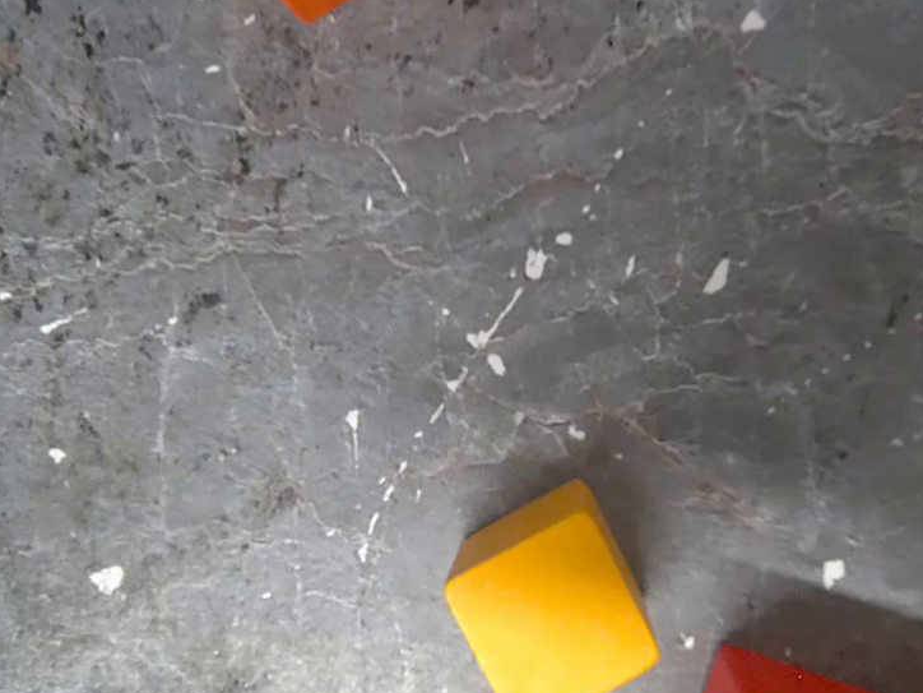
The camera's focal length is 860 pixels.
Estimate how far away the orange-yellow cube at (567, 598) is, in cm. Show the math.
Physical size ≈ 3.1 cm
Opposite edges: (470, 647), (629, 568)
Size in the image = sqrt((629 - 470)^2 + (647 - 568)^2) = 178 px
Depth = focal length * physical size / size in the image = 860 * 3.1 / 178 = 15.0 cm
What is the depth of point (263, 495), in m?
0.183
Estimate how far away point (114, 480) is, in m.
0.185
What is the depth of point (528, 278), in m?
0.173
